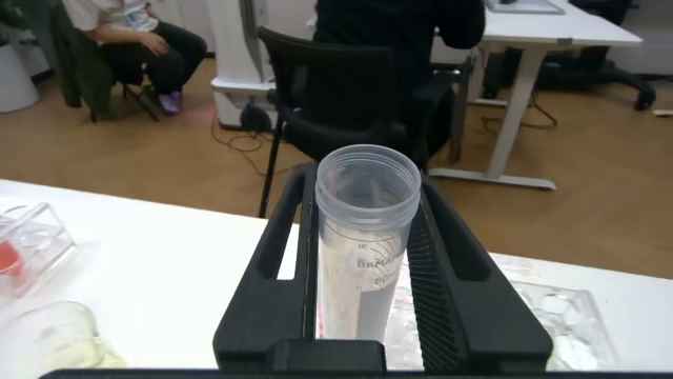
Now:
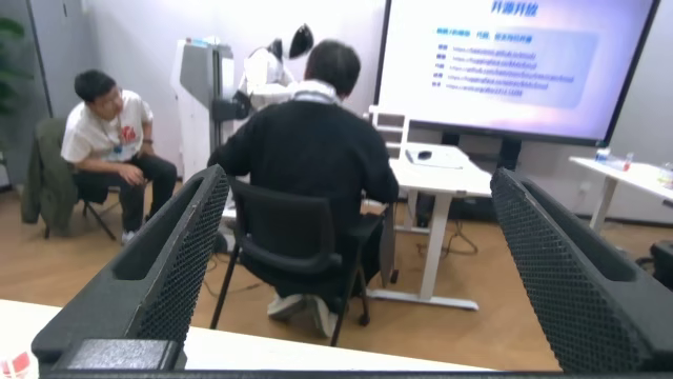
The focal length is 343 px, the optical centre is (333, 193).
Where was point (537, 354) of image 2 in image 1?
[627, 239]
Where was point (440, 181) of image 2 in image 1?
[532, 29]
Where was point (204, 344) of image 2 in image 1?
[242, 234]
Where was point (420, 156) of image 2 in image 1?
[502, 1]
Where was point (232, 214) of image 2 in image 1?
[273, 86]
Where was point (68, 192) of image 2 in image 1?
[101, 72]
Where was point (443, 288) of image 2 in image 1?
[514, 166]
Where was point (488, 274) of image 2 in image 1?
[569, 150]
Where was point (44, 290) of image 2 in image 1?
[100, 172]
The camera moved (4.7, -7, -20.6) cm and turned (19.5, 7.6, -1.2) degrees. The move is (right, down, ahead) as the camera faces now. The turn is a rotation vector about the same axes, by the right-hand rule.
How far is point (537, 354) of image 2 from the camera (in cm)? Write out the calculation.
In image 1: (627, 239)
Lens distortion: small
With the camera's turn undone = (627, 239) rotated by (-19.5, -7.6, 1.2) degrees = (579, 363)
Parallax in x = 579 − 537 = 42 px
Pixels from centre = 579 − 333 = 246 px
Depth = (focal length × move right − pixels from centre × move ahead) ÷ parallax = (343 × 4.7 − 246 × (-20.6)) ÷ 42 = (1612.1 − (-5067.6)) ÷ 42 = 6679.7 ÷ 42 = 159.0 cm
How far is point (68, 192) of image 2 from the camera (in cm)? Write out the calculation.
In image 1: (101, 72)
Lens distortion: small
With the camera's turn undone = (101, 72) rotated by (-19.5, -7.6, 1.2) degrees = (48, 182)
Parallax in x = 48 − 68 = -20 px
Pixels from centre = 48 − 333 = -285 px
Depth = (focal length × move right − pixels from centre × move ahead) ÷ parallax = (343 × 4.7 − (-285) × (-20.6)) ÷ (-20) = (1612.1 − 5871) ÷ (-20) = -4258.9 ÷ (-20) = 212.9 cm
